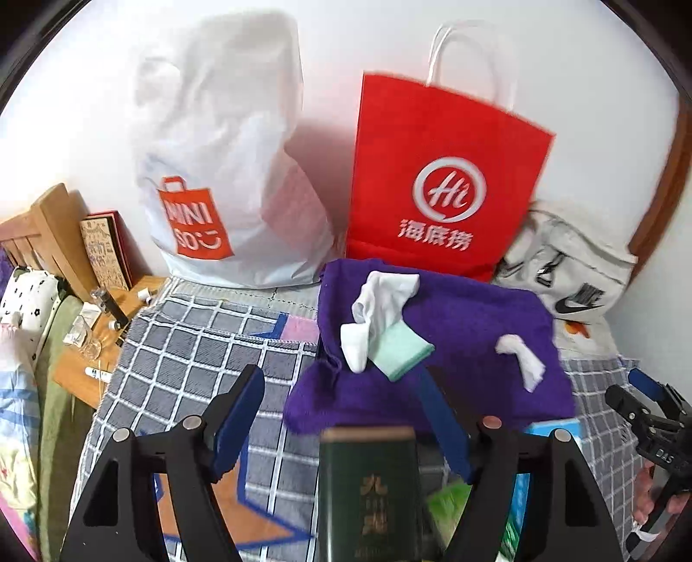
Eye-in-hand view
How far is the purple towel seen at (454,346) away from point (154,218)?
(1) 11 inches
(2) 16 inches
(3) 25 inches
Answer: 2
point (117,230) further than 8 inches from cam
(1) No
(2) Yes
Answer: 2
What is the distance between the camera and the purple towel seen at (454,346)?
(1) 21 inches
(2) 13 inches
(3) 34 inches
(4) 8 inches
Answer: 2
How far back from the lens is point (154,218)?
(1) 10 inches
(2) 18 inches
Answer: 1
How far does point (533,131) lie from the point of view of this shot?
(1) 14 inches
(2) 8 inches
Answer: 2
Point (493,125) is how far from the camera?
(1) 5 inches
(2) 8 inches
Answer: 2
At what distance from the camera does point (348,164) appear?
(1) 14 inches
(2) 21 inches
(3) 7 inches
(4) 10 inches
Answer: 1
From where the camera sits, does point (248,483) lie nearer than point (273,346)?
(1) Yes
(2) No
Answer: 1
